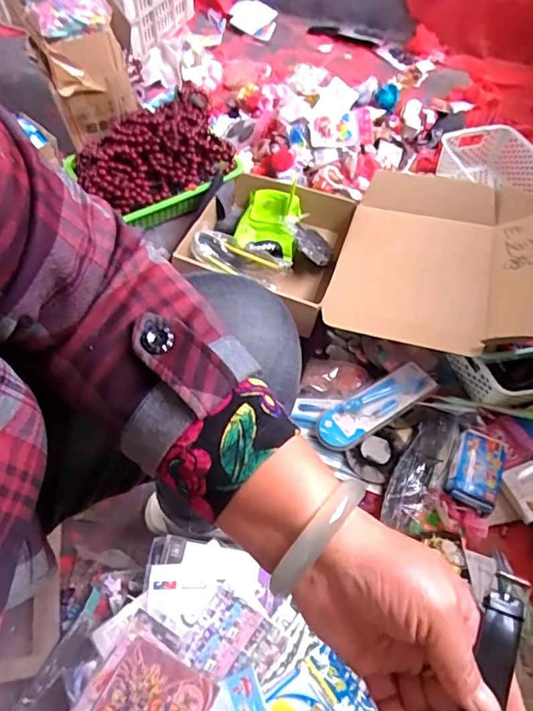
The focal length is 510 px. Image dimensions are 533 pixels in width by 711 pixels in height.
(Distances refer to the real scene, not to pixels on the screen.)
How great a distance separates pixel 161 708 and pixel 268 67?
5.095ft

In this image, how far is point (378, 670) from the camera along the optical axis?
274mm

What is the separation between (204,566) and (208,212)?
26.80 inches

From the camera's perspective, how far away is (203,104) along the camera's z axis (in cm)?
132.1

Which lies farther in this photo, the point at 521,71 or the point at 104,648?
the point at 521,71

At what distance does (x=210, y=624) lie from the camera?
606mm

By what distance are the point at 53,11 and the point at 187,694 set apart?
3.931 ft

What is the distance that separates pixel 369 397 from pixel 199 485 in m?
0.57

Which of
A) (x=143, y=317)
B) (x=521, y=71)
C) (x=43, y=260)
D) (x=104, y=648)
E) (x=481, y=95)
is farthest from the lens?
(x=521, y=71)

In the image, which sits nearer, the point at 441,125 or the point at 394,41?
the point at 441,125

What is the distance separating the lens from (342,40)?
5.265 ft

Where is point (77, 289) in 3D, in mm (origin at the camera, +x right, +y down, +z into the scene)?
(-103, -36, 277)

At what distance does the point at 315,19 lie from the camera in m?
1.71

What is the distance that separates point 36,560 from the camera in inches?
14.84

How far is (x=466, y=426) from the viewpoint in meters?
0.78

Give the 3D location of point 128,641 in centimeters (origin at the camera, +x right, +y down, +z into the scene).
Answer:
(-16.2, 33.6, 59.8)

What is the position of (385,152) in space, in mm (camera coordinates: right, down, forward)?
(279, -475, 1192)

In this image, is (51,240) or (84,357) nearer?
(51,240)

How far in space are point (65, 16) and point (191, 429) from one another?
1.10 meters

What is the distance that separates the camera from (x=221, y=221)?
1.05 meters

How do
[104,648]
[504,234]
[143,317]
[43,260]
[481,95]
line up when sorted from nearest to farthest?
[43,260]
[143,317]
[104,648]
[504,234]
[481,95]

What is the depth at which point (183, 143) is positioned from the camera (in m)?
1.06

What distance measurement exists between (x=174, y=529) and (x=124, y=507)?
12.8 cm
